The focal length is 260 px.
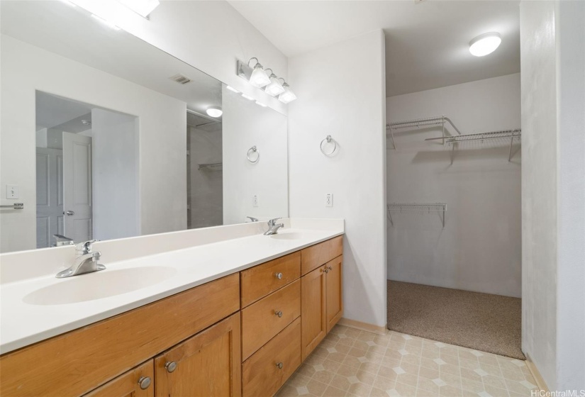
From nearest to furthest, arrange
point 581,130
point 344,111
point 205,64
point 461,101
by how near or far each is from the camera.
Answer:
point 581,130 < point 205,64 < point 344,111 < point 461,101

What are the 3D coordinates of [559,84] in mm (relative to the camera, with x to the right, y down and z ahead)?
(1266, -544, 1226)

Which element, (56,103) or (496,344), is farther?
(496,344)

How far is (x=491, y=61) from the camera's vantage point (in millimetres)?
2535

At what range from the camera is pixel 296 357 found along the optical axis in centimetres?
146

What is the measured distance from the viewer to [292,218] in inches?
94.4

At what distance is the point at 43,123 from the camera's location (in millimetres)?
946

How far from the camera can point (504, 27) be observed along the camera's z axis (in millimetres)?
2029

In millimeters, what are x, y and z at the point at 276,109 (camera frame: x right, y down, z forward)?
(-140, -797, 2311)

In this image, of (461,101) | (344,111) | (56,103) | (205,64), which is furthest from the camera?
(461,101)

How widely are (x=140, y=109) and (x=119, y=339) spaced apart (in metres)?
1.07

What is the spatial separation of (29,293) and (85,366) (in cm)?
36

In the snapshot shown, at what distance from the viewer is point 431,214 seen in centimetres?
321

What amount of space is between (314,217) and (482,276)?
7.17ft

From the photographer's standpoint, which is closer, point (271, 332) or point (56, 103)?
point (56, 103)

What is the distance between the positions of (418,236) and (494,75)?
198 cm

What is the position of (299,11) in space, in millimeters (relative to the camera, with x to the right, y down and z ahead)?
(51, -1340, 1851)

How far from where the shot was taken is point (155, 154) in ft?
4.45

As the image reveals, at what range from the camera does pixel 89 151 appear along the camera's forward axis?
1.08 meters

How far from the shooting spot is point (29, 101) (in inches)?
36.3

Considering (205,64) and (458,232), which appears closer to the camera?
(205,64)

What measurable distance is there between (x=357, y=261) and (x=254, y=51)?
1.88 m

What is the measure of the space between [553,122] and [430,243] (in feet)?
7.12
